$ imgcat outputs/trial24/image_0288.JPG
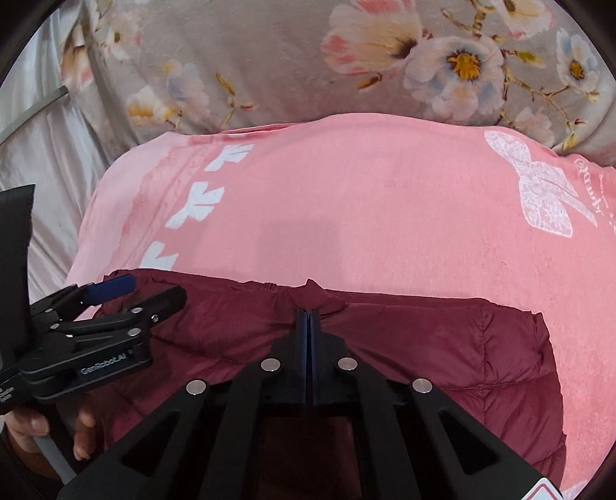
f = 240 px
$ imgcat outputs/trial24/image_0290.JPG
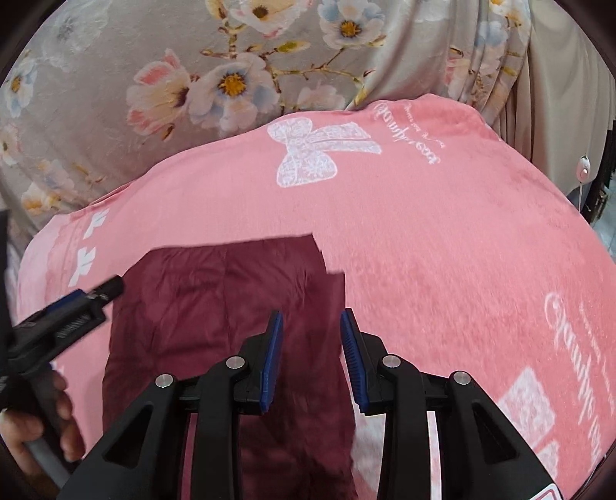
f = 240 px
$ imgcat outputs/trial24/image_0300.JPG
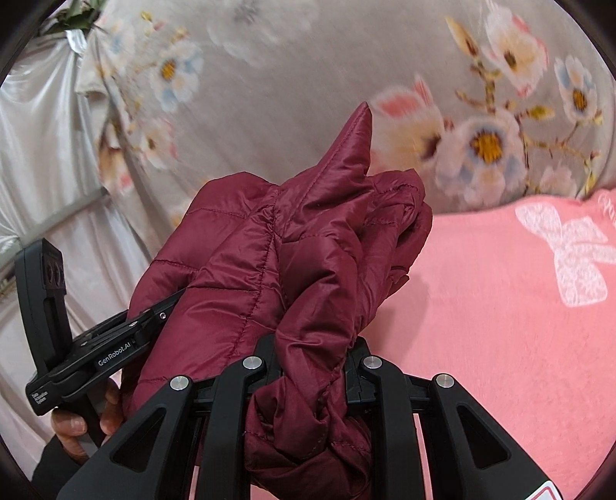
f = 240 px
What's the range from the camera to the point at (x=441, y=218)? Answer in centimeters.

43.1

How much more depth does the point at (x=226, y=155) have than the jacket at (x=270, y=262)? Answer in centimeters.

31.0

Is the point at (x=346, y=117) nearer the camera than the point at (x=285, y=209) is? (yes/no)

no

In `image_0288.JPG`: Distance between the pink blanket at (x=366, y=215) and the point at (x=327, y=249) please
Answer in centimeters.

6.5

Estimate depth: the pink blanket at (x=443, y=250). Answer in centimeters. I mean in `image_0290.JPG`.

25.8

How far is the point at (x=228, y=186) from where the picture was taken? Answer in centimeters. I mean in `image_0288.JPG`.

39.0

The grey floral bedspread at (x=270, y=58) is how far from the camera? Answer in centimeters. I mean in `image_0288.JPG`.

31.6

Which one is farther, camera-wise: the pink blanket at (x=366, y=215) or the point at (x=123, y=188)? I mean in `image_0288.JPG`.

point at (x=123, y=188)

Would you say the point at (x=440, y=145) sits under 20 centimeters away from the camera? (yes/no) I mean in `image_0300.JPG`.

no

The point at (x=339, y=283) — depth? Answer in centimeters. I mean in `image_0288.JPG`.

23.5

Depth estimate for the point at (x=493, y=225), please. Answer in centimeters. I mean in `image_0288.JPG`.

22.2

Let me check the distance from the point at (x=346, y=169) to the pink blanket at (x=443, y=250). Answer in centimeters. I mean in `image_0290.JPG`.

21.4

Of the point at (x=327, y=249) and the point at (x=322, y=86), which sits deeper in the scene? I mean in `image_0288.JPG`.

point at (x=322, y=86)

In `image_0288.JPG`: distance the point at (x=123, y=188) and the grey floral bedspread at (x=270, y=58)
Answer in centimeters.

42.0

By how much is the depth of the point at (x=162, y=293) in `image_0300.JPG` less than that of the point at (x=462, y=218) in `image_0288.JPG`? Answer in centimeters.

6.9

